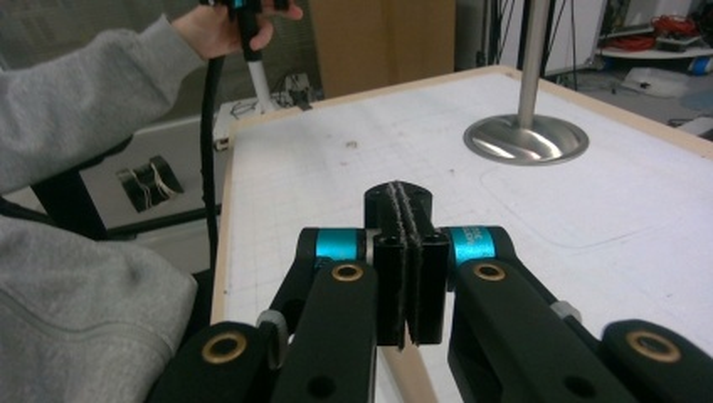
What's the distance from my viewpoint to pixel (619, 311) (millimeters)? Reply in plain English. The camera is separated from pixel (619, 311) by 247 mm.
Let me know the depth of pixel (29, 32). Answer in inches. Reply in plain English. The z-distance from the camera to pixel (29, 32) is 82.2 in.
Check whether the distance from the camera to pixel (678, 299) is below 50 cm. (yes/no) yes
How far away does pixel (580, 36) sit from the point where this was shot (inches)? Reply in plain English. Pixel (580, 36) is at a depth of 88.2 in.
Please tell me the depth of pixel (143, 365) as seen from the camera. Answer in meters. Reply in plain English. Seen from the camera, pixel (143, 365) lies at a depth of 0.305 m.
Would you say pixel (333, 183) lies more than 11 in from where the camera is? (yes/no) yes
